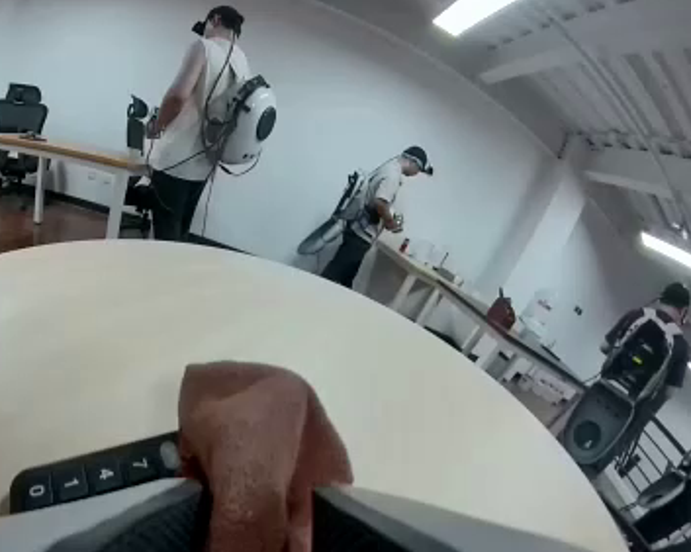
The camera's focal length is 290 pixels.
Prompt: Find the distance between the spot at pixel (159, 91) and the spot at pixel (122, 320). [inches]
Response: Roughly 131 in

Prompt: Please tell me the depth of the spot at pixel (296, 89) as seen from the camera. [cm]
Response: Roughly 268 cm

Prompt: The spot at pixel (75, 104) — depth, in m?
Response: Roughly 2.21 m

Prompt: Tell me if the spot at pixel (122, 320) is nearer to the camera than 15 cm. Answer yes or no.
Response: No

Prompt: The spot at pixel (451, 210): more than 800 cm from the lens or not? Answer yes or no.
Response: No

